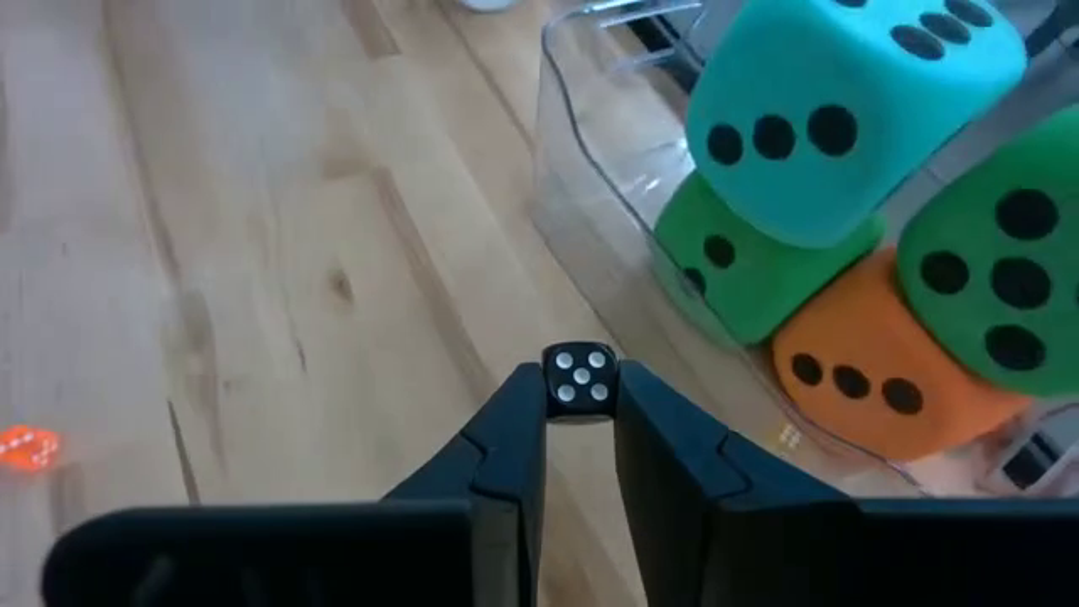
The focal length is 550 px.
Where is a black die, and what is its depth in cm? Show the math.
Pixel: (579, 361)
Edge pixels: (580, 343), (580, 420)
Size in pixels = 420 - 343 = 77 px
True size: about 1.5 cm
Distance = focal length * true size / size in pixels = 550 * 1.5 / 77 = 10.7 cm
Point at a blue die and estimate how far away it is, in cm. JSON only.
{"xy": [845, 83], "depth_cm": 16.8}
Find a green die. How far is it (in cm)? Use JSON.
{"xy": [754, 275], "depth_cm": 24.5}
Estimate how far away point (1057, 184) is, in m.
0.165
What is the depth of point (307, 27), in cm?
37.3
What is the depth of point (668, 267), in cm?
28.8
